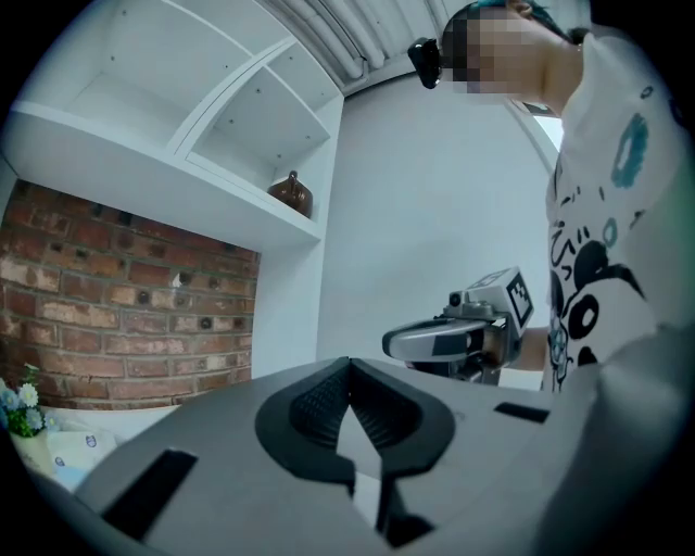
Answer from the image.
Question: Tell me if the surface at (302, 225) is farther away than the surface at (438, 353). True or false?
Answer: True.

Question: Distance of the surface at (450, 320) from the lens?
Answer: 18 cm.

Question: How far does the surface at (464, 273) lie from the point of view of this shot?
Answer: 46 cm.

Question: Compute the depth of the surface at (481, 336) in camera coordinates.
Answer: 14 cm.

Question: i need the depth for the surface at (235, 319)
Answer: 45 cm.

